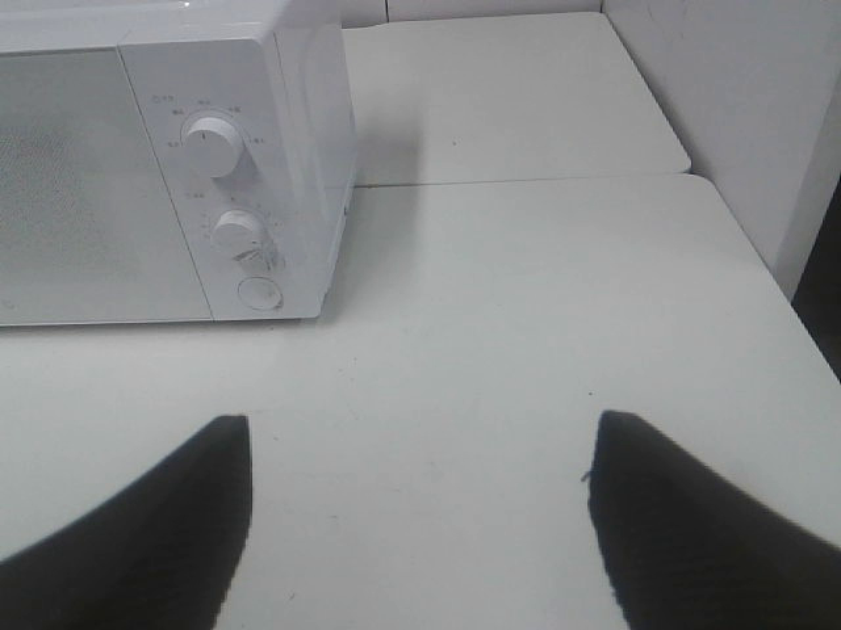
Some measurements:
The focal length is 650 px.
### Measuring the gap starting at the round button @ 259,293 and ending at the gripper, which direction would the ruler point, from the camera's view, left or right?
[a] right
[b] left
[a] right

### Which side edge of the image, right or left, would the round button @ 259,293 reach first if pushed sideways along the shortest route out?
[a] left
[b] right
[a] left

